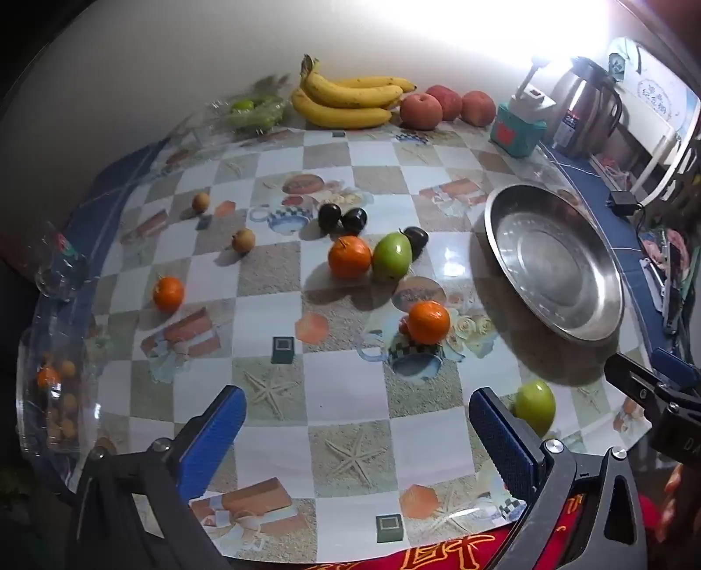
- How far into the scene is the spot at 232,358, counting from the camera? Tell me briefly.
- About 22 centimetres from the camera.
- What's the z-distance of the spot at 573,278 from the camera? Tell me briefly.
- I'd say 27 centimetres.
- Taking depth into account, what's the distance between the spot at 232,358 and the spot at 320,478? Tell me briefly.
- Somewhere around 13 centimetres.
